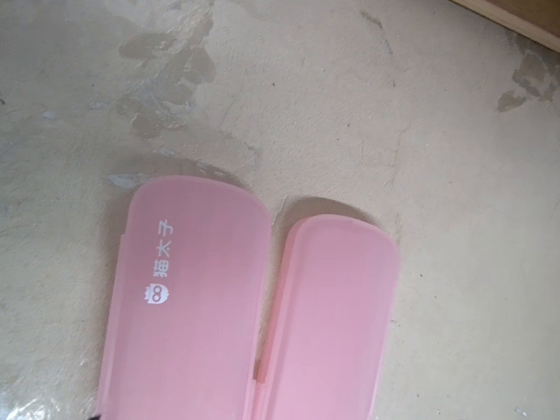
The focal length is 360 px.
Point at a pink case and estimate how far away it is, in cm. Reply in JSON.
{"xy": [173, 401], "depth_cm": 17.9}
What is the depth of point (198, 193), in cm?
18.3
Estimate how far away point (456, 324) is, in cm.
26.6
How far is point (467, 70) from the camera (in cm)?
26.8
